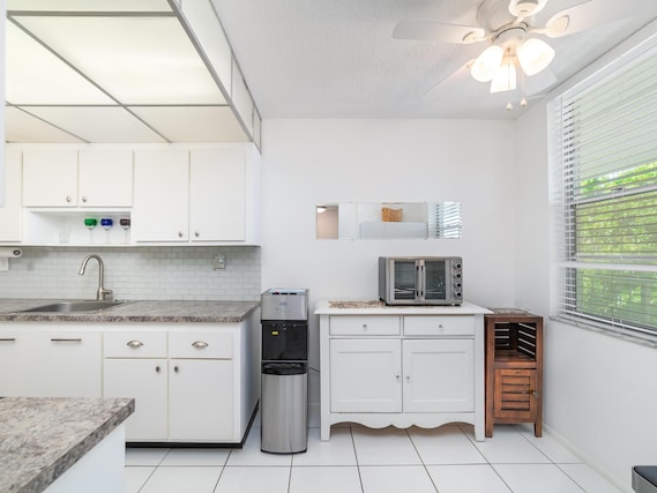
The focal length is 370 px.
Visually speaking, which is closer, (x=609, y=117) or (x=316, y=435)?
(x=609, y=117)

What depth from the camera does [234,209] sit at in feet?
9.31

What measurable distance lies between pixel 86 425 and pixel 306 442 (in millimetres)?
1902

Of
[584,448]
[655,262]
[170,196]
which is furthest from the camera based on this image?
[170,196]

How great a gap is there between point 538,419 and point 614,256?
50.4 inches

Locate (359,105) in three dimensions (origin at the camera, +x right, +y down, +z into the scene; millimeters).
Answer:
(250, -1119, 2943)

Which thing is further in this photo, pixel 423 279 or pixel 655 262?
pixel 423 279

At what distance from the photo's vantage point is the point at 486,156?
324 centimetres

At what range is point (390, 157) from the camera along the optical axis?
10.6 ft

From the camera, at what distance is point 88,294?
10.4 ft

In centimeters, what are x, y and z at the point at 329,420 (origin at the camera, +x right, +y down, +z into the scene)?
(1, 123, 261)

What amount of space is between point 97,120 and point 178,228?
87 cm

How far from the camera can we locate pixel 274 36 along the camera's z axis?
2.03 meters

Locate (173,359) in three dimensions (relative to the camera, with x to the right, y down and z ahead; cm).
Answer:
(-101, 74, 245)

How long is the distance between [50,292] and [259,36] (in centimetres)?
276

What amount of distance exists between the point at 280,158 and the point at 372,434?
2.32 m

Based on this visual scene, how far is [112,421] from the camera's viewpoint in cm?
93

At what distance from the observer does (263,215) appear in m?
3.22

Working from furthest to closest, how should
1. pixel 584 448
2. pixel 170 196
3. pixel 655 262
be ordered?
1. pixel 170 196
2. pixel 584 448
3. pixel 655 262

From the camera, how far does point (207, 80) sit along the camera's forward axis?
1912 mm

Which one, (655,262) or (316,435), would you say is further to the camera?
(316,435)

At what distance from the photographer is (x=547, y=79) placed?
73.9 inches

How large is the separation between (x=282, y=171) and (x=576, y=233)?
2.30m
